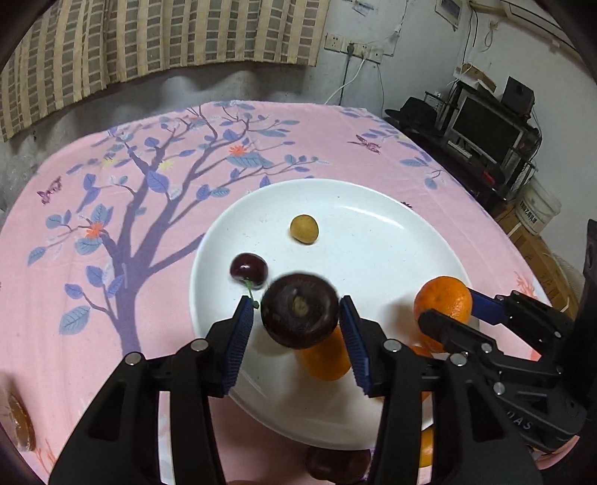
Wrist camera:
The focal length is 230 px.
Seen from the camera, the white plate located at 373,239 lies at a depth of 0.241 m.
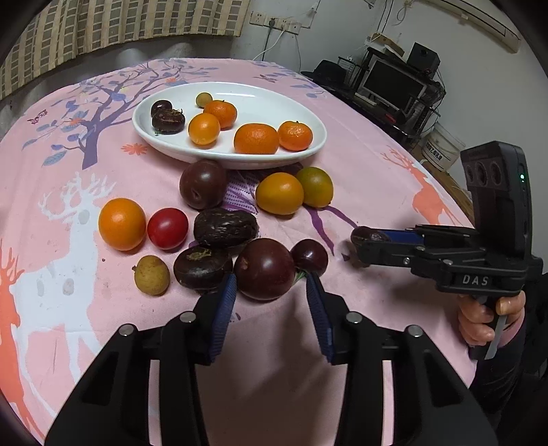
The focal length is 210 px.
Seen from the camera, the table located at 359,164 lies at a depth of 0.284 m.
